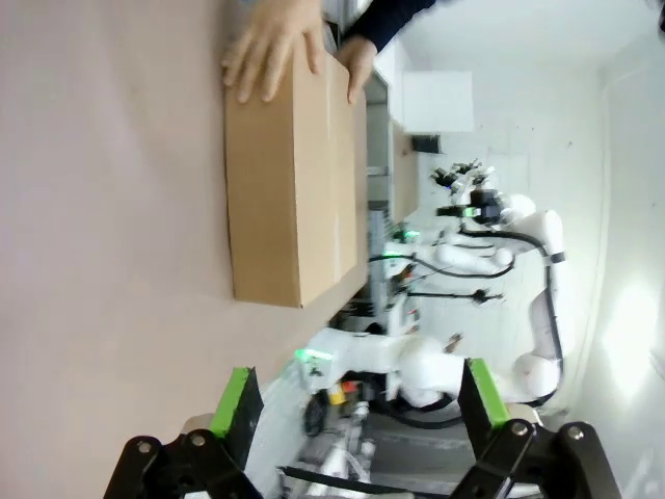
which is deeper the point at (444, 284) or the box @ (297, 177)
the point at (444, 284)
Estimate the camera's range to the point at (392, 211).
approx. 199 cm
Give me the range from the camera to the point at (459, 30).
approx. 227 cm
